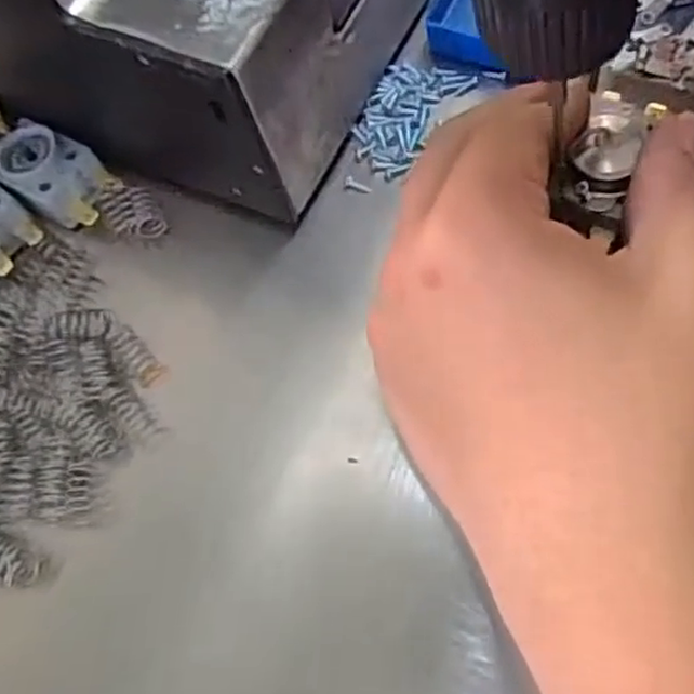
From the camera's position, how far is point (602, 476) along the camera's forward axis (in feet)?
0.523

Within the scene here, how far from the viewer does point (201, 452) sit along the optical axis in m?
0.471

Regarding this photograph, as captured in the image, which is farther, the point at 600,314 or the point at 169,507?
the point at 169,507

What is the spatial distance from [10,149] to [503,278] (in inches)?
7.93

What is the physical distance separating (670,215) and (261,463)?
335 millimetres

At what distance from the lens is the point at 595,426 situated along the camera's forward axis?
16.1 cm

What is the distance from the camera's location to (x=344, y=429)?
1.618 feet

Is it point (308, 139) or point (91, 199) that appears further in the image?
point (91, 199)

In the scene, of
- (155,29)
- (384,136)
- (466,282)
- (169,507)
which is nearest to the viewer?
(466,282)

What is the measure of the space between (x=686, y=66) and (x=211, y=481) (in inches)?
13.53

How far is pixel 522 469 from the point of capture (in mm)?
165

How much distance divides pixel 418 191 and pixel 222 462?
0.319 meters

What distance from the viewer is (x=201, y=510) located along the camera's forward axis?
0.456 metres

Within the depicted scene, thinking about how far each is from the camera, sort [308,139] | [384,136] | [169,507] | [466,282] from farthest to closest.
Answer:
1. [169,507]
2. [384,136]
3. [308,139]
4. [466,282]

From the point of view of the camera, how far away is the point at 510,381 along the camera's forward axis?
0.532ft

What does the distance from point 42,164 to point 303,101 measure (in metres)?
0.104

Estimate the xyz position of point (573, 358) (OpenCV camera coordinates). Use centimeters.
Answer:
(5.0, 0.3, 16.1)

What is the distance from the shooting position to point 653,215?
0.190 m

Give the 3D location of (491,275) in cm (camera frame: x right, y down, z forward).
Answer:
(3.1, -1.6, 16.0)

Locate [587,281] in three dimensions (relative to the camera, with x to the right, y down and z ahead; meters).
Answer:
(0.054, -0.015, 0.165)

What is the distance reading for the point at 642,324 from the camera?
0.169 m

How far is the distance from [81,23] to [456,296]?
0.431ft

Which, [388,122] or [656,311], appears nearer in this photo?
[656,311]
